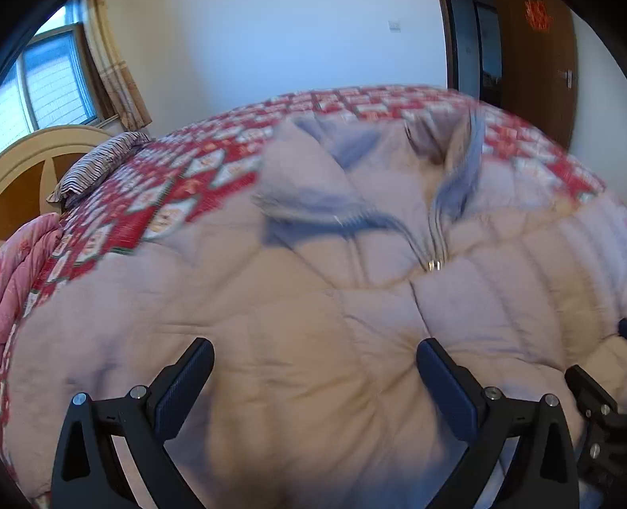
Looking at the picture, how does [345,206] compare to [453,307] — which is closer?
[453,307]

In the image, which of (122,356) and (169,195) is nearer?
(122,356)

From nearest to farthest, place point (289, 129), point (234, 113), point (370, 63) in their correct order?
point (289, 129) → point (234, 113) → point (370, 63)

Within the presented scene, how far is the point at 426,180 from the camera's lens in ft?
0.702

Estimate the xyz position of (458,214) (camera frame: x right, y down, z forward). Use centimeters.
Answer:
(11.8, -3.5, 17.4)

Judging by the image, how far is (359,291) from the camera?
0.132 meters

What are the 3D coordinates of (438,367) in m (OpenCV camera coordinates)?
(0.049, 0.043, 0.079)

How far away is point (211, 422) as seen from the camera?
0.081 m

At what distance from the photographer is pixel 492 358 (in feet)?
0.290

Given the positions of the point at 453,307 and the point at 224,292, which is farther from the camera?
the point at 224,292

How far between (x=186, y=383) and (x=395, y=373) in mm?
85

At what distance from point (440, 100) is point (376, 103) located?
0.221m

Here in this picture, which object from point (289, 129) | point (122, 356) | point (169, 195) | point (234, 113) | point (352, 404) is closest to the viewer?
point (352, 404)

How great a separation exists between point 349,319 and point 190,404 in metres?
0.083

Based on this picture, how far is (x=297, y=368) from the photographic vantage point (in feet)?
0.322

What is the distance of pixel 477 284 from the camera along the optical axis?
12.4 centimetres

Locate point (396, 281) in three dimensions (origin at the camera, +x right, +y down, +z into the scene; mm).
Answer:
(48, 15, 137)

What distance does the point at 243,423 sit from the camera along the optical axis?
80mm

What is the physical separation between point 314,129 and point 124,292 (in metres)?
0.220

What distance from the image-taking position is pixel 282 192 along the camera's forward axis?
0.161m

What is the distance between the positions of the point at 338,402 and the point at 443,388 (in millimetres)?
42

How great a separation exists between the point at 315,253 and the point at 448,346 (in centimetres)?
9.8

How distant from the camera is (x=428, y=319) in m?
0.113
